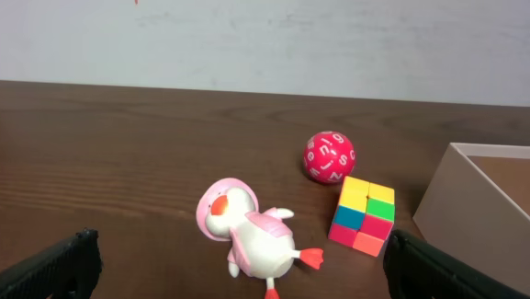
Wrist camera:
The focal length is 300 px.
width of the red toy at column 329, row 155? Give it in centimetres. It's about 5.8 centimetres across.
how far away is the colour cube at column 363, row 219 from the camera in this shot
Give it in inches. About 10.8 inches from the camera.
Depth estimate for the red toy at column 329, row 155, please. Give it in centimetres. Maybe 34.5 centimetres.
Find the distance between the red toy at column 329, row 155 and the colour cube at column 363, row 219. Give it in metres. Best guess: 0.091 metres.
